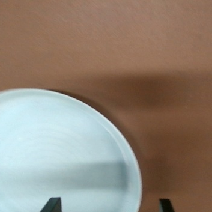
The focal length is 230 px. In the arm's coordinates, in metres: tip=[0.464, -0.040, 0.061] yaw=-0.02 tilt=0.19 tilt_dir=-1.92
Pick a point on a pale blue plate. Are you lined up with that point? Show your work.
Pale blue plate: at (36, 166)
Spot straight below the gripper: (119, 167)
Error right in the picture ~ -0.084 m
Error up in the picture ~ -0.001 m
Picture right, in the arm's axes = (cos(yaw), sin(yaw)) = (cos(-0.02), sin(-0.02)) = (1.000, -0.020)
Picture up, in the arm's axes = (-sin(yaw), cos(yaw)) = (0.020, 1.000)
Move = error right * picture right + error up * picture up = -0.084 * (1.000, -0.020) + (-0.001) * (0.020, 1.000) = (-0.084, 0.001) m
New position = tip + move = (0.464, -0.040) + (-0.084, 0.001) = (0.380, -0.039) m
Length of the move = sqrt((-0.084)**2 + 0.001**2) = 0.084 m
Lined up (within 0.02 m)? 0.084 >= 0.02, so no
